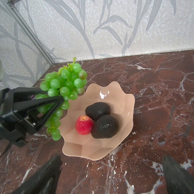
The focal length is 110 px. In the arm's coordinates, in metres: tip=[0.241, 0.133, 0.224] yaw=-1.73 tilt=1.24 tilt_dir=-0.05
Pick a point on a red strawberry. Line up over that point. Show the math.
Red strawberry: at (83, 125)
Going straight down, the gripper lands at: (139, 188)
Gap right in the image ≈ -0.129 m
Gap up in the image ≈ 0.140 m
Image right, in the arm's axes = (cos(yaw), sin(yaw)) = (cos(-1.73), sin(-1.73)) = (-0.159, -0.987)
Image up, in the arm's axes = (-sin(yaw), cos(yaw)) = (0.987, -0.159)
Move = gap right * image right + gap up * image up = -0.129 * (-0.159, -0.987) + 0.140 * (0.987, -0.159) = (0.159, 0.105) m
New position = tip + move = (0.241, 0.133) + (0.159, 0.105) = (0.400, 0.238) m
Length of the move = sqrt(0.159^2 + 0.105^2) = 0.191 m
Lined up to begin with (within 0.02 m)? 0.191 >= 0.02, so no
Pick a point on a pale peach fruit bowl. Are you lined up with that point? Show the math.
Pale peach fruit bowl: at (110, 93)
Going straight down, the gripper lands at: (139, 188)
Gap right in the image ≈ -0.051 m
Gap up in the image ≈ 0.257 m
Image right, in the arm's axes = (cos(yaw), sin(yaw)) = (cos(-1.73), sin(-1.73)) = (-0.159, -0.987)
Image up, in the arm's axes = (-sin(yaw), cos(yaw)) = (0.987, -0.159)
Move = gap right * image right + gap up * image up = -0.051 * (-0.159, -0.987) + 0.257 * (0.987, -0.159) = (0.262, 0.009) m
New position = tip + move = (0.241, 0.133) + (0.262, 0.009) = (0.503, 0.142) m
Length of the move = sqrt(0.262^2 + 0.009^2) = 0.262 m
Lined up (within 0.02 m)? 0.262 >= 0.02, so no
